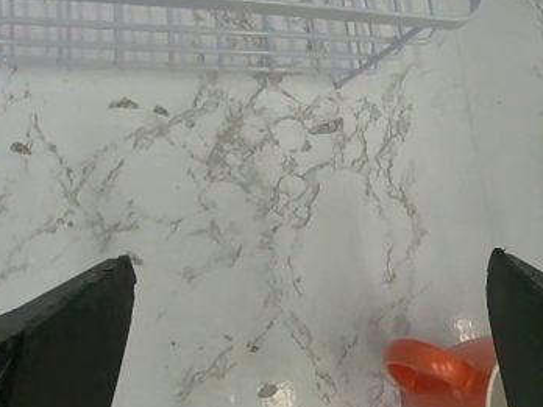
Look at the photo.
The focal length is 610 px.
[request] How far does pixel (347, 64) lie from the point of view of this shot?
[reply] 41.5 centimeters
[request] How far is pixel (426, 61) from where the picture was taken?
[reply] 43.4 centimeters
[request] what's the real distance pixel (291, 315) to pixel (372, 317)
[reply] 5.2 centimeters
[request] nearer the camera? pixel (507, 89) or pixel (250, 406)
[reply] pixel (250, 406)
